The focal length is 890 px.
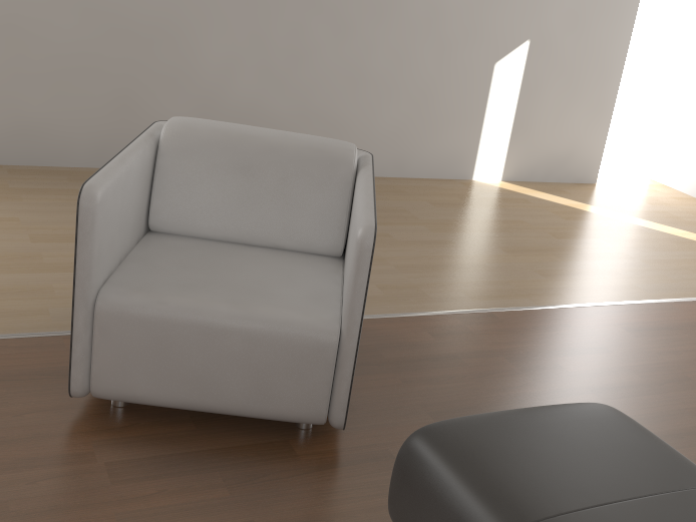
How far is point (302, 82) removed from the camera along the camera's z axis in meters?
5.08

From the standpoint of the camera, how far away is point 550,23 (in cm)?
560

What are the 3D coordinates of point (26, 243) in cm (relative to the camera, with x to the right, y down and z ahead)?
(-128, -7, 364)

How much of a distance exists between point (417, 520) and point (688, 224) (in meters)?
4.18

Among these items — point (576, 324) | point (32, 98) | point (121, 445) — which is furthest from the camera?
point (32, 98)

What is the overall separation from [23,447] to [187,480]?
429 millimetres

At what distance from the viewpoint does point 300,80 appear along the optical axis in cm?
507

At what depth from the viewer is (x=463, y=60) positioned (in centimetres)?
545

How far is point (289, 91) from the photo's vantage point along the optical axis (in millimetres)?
5063

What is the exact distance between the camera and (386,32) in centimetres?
517

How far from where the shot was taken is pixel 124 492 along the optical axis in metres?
2.20

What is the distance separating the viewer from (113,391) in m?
2.44

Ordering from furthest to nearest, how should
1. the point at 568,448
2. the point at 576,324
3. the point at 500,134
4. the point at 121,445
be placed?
the point at 500,134
the point at 576,324
the point at 121,445
the point at 568,448

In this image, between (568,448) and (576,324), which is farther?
(576,324)

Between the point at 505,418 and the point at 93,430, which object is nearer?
the point at 505,418

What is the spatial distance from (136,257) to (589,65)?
162 inches

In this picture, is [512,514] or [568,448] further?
[568,448]

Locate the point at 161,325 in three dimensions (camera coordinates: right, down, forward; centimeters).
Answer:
(-49, 17, 237)

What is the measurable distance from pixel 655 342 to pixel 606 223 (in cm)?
178

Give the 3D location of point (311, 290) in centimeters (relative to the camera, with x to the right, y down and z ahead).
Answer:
(-10, 8, 258)

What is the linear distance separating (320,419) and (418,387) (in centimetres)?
55

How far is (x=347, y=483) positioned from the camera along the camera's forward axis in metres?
2.36

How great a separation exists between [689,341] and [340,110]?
2.48m
